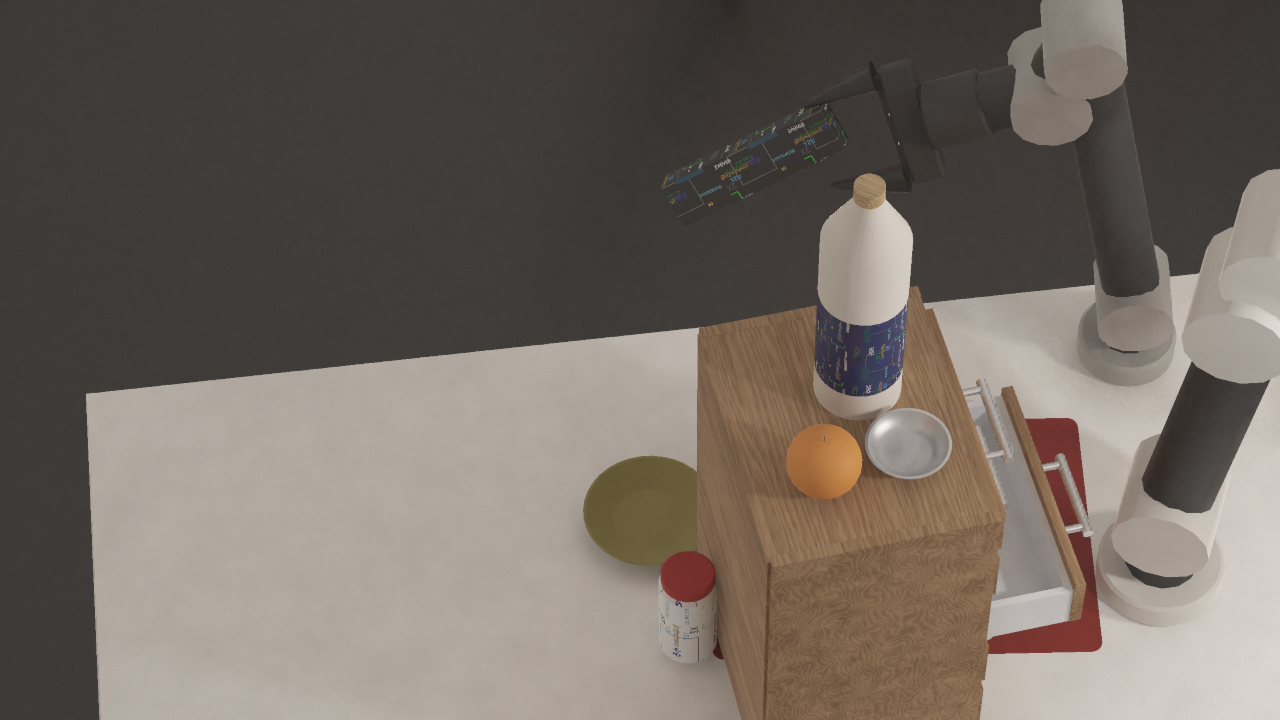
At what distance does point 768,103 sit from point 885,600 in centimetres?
193.5

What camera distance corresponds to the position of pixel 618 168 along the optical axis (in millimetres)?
5264

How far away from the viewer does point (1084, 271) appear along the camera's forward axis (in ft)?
16.856

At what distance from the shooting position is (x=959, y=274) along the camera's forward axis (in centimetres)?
513.7

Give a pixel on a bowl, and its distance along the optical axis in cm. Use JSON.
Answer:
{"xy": [908, 443], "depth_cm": 349.1}

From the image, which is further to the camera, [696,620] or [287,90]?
[287,90]

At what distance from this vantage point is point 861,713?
12.044 feet

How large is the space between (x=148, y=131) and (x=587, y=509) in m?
1.617

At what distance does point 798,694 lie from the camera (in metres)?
3.611

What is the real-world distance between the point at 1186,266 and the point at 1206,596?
4.466 ft

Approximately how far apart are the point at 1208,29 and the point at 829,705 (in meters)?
2.082

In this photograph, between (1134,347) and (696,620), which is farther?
(1134,347)

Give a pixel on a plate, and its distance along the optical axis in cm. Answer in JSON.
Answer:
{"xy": [643, 510], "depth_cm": 396.1}

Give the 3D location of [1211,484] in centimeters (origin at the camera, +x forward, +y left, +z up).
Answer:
(369.4, -59.5, -13.0)

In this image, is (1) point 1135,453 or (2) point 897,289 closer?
(2) point 897,289

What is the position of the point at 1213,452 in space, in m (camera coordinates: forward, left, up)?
(3.638, -0.588, -0.095)

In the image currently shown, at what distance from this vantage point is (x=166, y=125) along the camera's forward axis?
5.324 metres

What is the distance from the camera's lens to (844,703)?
364.7cm

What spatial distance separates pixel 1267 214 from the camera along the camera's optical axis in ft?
11.093
